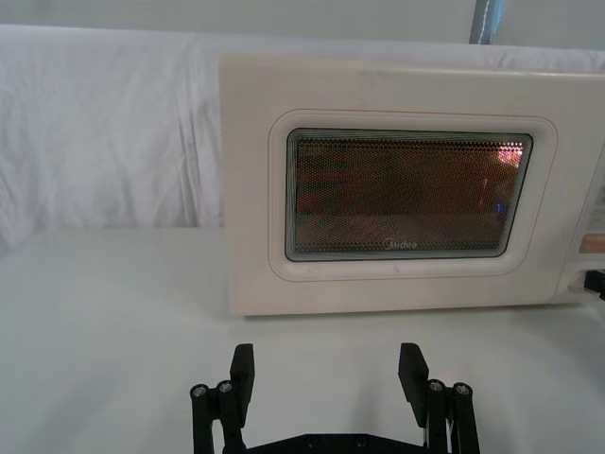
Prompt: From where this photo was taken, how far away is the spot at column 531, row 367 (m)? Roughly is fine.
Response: It's roughly 0.34 m from the lens.

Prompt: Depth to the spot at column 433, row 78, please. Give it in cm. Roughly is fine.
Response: The camera is 30 cm from the spot at column 433, row 78.

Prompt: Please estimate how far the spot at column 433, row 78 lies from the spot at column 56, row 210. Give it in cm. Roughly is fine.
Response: My estimate is 66 cm.

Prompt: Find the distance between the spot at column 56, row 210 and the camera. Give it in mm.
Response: Approximately 657 mm.

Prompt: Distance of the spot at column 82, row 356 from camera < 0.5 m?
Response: yes

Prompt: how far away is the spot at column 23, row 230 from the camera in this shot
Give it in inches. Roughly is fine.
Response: That's 26 in.

